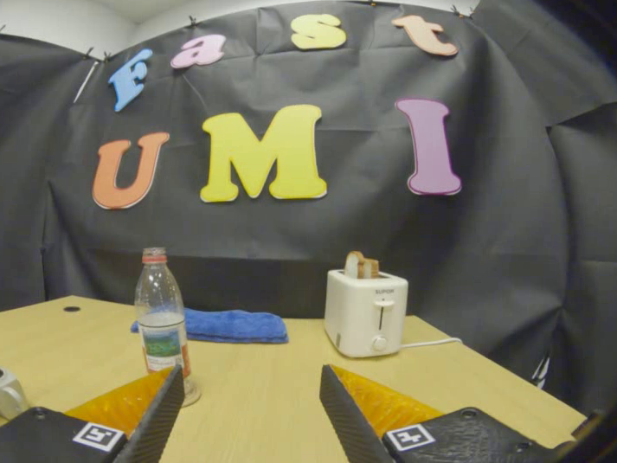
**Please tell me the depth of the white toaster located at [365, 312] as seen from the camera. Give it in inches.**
about 17.9 inches

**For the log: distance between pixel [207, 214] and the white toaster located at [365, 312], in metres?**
about 0.531 metres

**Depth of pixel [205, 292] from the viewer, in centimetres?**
about 73.0 centimetres

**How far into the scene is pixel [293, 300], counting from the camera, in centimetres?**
about 71.4 centimetres

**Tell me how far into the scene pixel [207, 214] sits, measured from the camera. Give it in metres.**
about 0.747 metres

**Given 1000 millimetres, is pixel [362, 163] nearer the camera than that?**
yep

